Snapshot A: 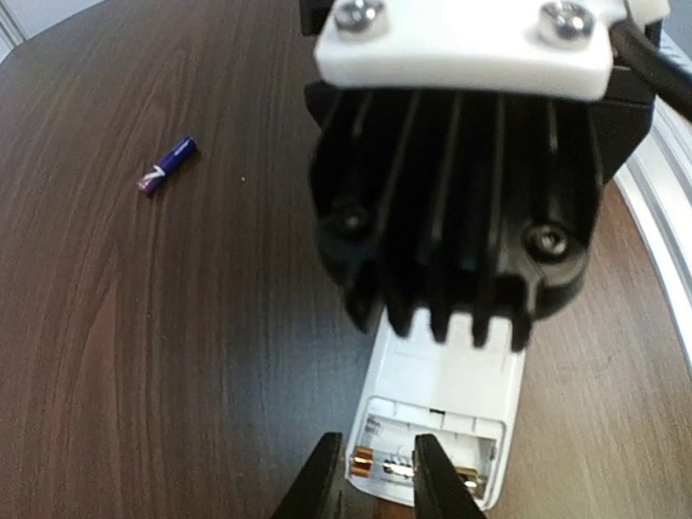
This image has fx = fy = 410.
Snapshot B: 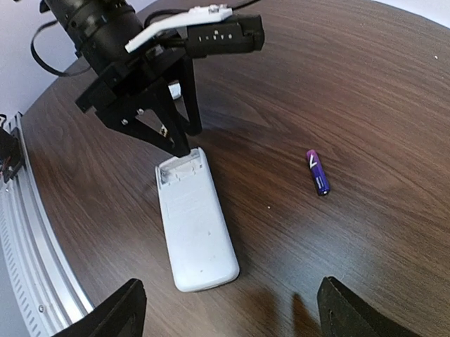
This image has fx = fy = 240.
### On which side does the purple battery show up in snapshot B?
right

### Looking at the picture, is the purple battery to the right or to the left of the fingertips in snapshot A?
left

